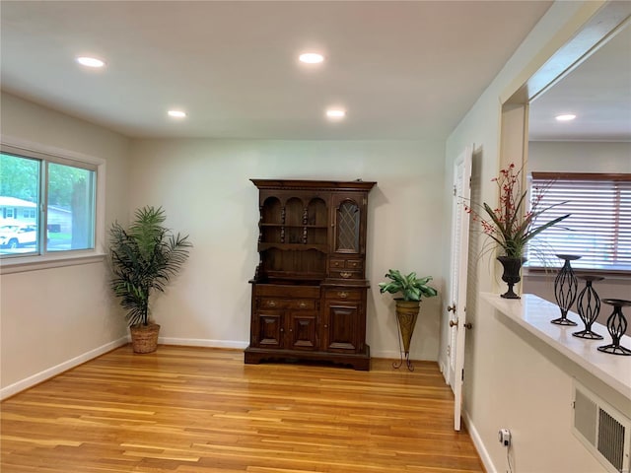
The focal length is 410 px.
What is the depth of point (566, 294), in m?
1.75
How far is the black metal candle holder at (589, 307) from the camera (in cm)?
152.2
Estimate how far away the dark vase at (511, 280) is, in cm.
214.5
